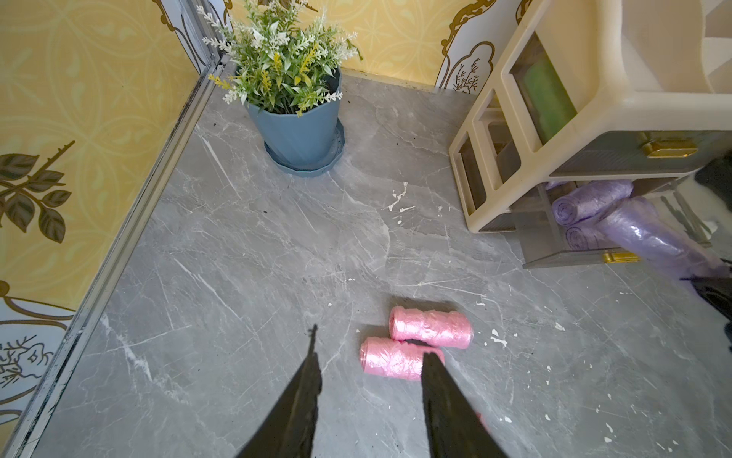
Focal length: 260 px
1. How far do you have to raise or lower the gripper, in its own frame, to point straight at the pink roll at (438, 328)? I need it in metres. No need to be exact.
0.17 m down
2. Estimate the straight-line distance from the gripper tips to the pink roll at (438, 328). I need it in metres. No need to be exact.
0.25 m
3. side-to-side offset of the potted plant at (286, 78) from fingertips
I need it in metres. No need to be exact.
0.09 m left
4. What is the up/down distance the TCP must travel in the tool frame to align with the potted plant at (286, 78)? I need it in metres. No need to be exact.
0.09 m up
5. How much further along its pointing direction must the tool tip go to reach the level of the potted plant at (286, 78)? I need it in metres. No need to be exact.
0.26 m
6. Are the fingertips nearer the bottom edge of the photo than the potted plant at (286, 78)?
yes
